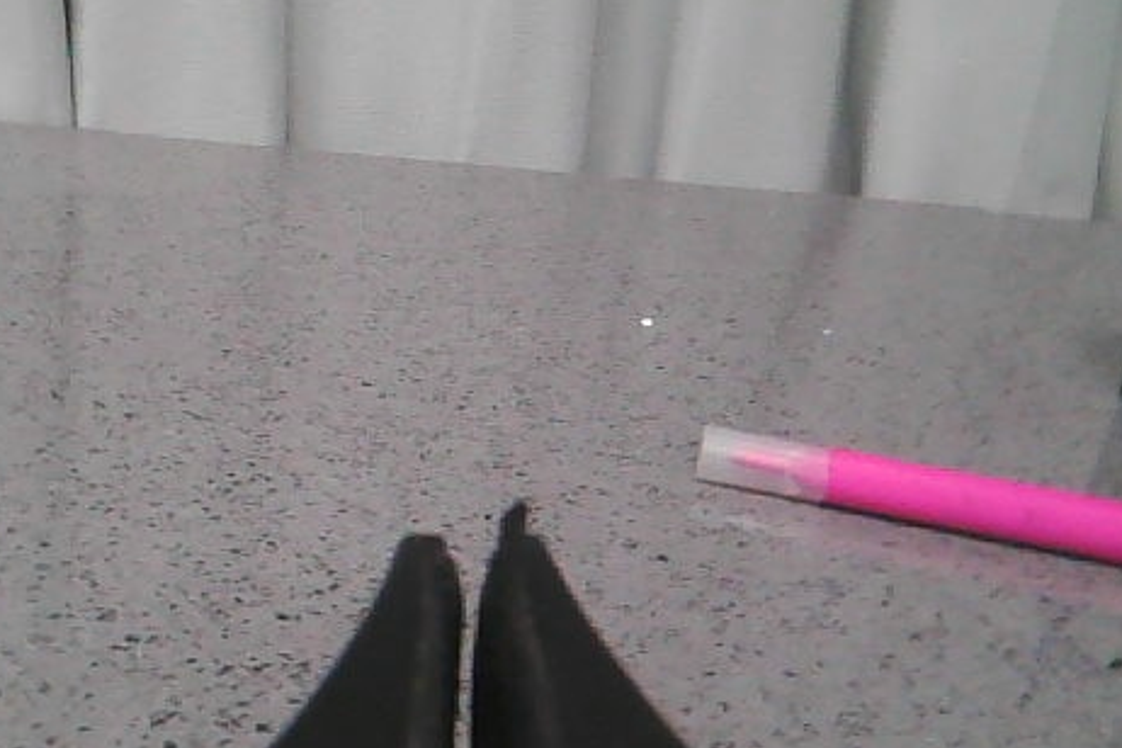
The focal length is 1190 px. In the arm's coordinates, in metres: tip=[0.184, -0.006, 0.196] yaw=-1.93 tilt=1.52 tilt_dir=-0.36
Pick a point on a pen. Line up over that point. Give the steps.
Pen: pixel (1118, 533)
Spot straight below the gripper: below the image
Gap right in the image ≈ 0.179 m
Gap up in the image ≈ 0.172 m
Image right, in the arm's axes = (cos(yaw), sin(yaw)) = (cos(-1.93), sin(-1.93)) = (-0.352, -0.936)
Image up, in the arm's axes = (-sin(yaw), cos(yaw)) = (0.936, -0.352)
Move = gap right * image right + gap up * image up = 0.179 * (-0.352, -0.936) + 0.172 * (0.936, -0.352) = (0.098, -0.228) m
Target = tip + move = (0.184, -0.006) + (0.098, -0.228) = (0.282, -0.234) m
Length of the move = sqrt(0.098^2 + (-0.228)^2) = 0.248 m
Already lined up (within 0.02 m)? 0.248 >= 0.02, so no
